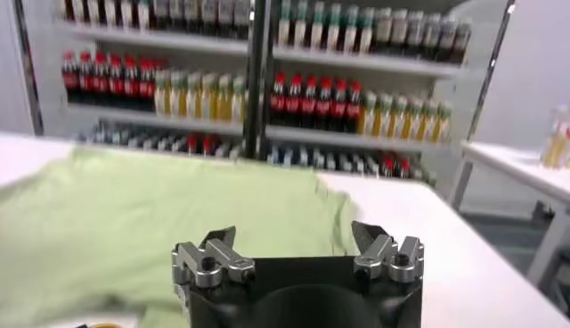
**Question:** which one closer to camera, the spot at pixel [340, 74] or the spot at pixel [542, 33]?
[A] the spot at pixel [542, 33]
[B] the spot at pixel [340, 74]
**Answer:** B

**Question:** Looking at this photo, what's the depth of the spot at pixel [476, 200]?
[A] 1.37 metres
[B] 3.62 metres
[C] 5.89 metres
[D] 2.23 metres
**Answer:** D

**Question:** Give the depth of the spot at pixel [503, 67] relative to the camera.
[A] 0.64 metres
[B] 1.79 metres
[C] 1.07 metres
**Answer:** B

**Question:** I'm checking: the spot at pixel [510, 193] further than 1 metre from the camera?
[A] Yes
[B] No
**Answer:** A

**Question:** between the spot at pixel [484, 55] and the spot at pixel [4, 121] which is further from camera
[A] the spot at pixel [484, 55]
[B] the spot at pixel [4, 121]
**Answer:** B

